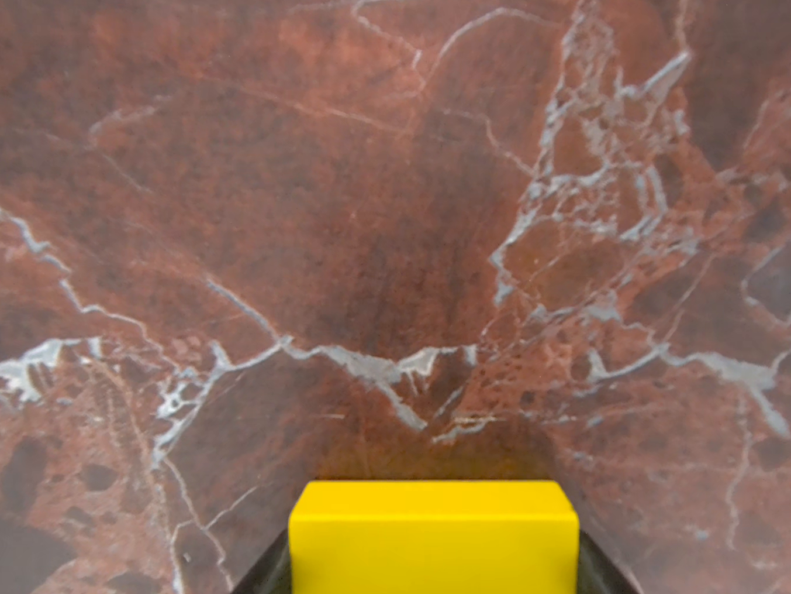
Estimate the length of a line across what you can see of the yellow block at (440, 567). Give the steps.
True span ≈ 5.9 cm
Edge pixels: (292, 567), (576, 567)
Span in pixels = 576 - 292 = 284 px
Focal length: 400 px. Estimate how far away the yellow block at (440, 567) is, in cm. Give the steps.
Distance = focal length · true span / span in pixels = 400 · 5.9 / 284 = 8.3 cm
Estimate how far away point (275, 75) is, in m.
0.089
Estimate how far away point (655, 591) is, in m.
0.099
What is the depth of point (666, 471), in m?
0.096
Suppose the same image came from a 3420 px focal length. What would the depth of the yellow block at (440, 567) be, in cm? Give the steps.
Distance = focal length · true span / span in pixels = 3420 · 5.9 / 284 = 71.0 cm
